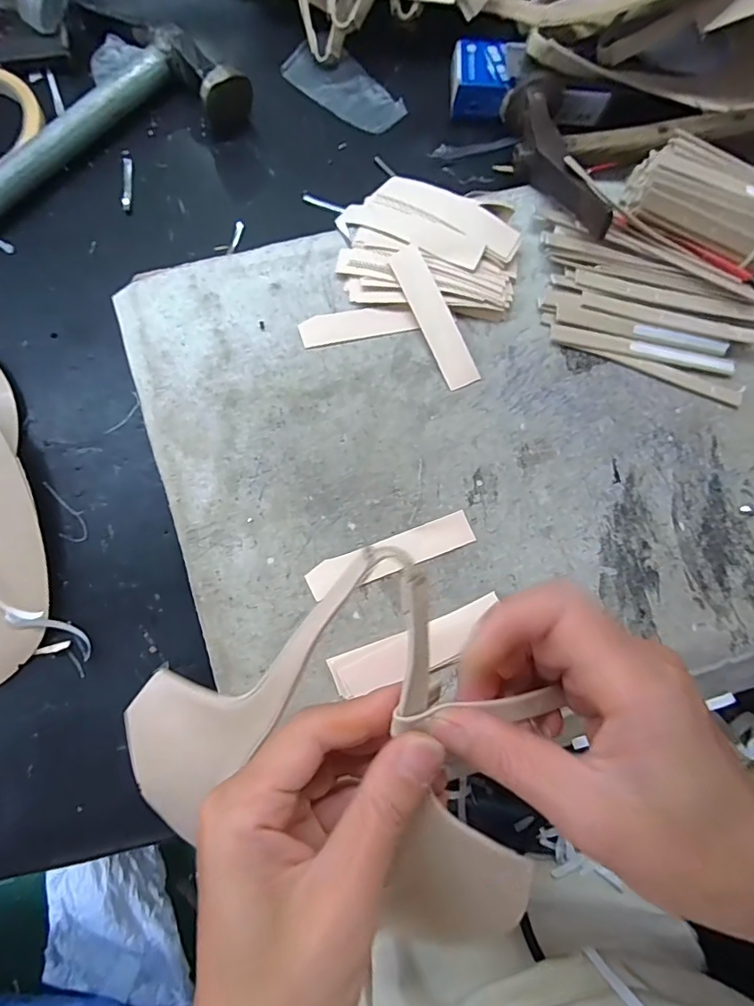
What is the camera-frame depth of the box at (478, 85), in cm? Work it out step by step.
Edge pixels: (480, 39), (480, 121)
Actual span parallel to the image plane ≈ 5.6 cm
Span in pixels = 121 - 39 = 82 px
Focal length ≈ 500 px
Distance = focal length * actual span / span in pixels = 500 * 5.6 / 82 = 34.1 cm
